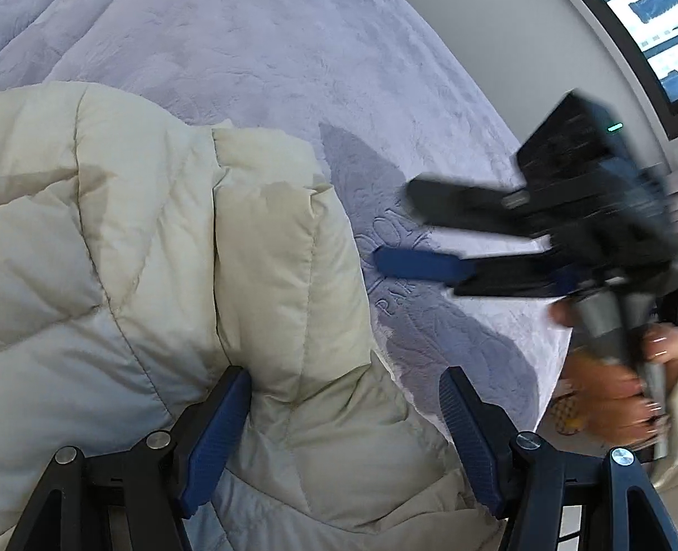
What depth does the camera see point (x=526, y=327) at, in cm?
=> 31.2
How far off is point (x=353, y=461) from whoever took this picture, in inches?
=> 4.4
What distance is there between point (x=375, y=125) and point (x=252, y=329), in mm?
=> 240
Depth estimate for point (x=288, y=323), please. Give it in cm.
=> 11.3
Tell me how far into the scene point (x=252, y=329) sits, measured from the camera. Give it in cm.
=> 11.6
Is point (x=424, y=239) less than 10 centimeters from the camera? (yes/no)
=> no
